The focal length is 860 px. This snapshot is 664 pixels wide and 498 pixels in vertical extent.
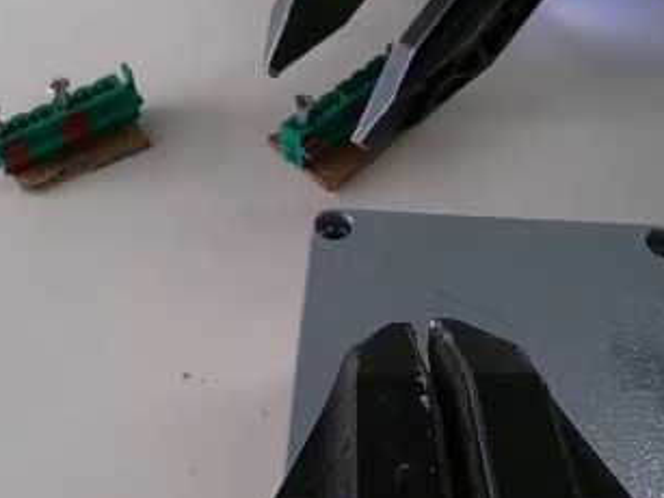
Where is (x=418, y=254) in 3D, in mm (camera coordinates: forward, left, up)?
(167, -17, -1)

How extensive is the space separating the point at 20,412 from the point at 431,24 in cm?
14.6

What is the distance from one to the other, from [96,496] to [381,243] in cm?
9.3

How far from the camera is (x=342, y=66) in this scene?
28.8 centimetres

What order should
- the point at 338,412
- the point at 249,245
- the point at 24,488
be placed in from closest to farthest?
1. the point at 338,412
2. the point at 24,488
3. the point at 249,245

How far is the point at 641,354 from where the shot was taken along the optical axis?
6.17 inches

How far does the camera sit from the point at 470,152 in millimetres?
261

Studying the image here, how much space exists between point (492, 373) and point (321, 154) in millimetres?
186

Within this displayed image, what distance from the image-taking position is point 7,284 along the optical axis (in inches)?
9.42

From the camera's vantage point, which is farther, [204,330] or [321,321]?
[204,330]

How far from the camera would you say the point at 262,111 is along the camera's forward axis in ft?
0.911

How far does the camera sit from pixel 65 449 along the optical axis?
0.207 meters

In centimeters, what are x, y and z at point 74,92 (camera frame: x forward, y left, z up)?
(26.2, 7.8, 4.8)

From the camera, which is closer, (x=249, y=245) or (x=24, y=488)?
(x=24, y=488)

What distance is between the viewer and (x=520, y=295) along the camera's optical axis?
16.3cm

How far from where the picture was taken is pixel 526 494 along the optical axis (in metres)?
0.064

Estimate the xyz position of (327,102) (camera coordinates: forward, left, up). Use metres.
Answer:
(0.255, 0.001, 0.043)

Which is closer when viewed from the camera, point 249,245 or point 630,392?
point 630,392

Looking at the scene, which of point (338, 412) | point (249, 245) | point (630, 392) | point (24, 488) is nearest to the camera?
point (338, 412)

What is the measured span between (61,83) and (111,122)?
0.067 ft

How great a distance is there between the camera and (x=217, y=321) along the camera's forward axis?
0.230 m

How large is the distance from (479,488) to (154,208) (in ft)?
0.664
